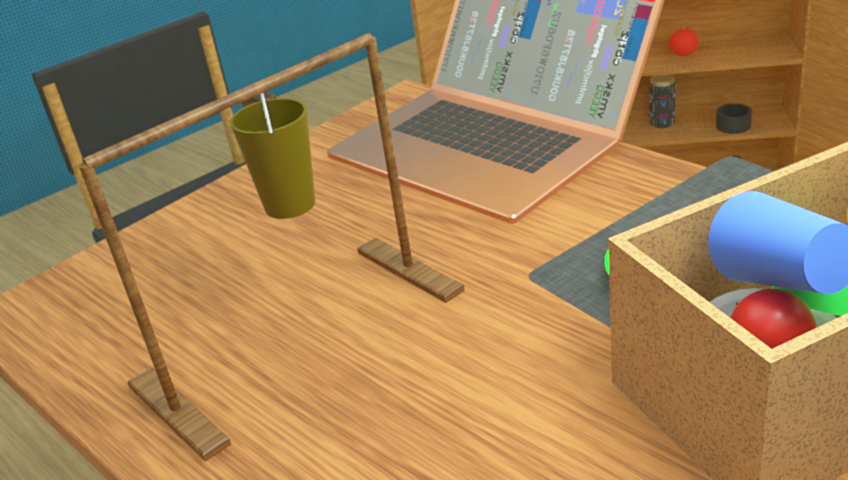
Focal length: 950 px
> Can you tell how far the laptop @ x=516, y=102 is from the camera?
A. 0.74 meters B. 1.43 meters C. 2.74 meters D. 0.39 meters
B
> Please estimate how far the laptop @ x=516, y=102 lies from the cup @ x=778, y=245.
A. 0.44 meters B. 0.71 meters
B
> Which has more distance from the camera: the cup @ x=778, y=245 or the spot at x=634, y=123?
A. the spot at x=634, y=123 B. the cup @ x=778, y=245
A
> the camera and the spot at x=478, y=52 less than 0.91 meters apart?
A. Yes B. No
B
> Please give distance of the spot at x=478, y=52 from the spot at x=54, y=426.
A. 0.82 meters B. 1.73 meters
A
